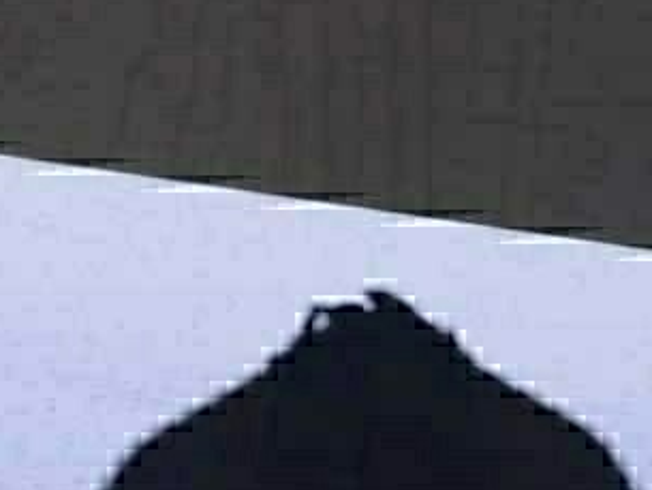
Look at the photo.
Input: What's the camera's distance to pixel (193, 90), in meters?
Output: 0.312 m
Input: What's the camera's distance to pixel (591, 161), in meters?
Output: 0.303 m
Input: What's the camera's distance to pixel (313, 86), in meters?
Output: 0.305 m
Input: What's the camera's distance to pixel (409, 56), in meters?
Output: 0.294 m
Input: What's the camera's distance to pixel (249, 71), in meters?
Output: 0.306 m
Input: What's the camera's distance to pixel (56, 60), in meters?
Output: 0.314 m
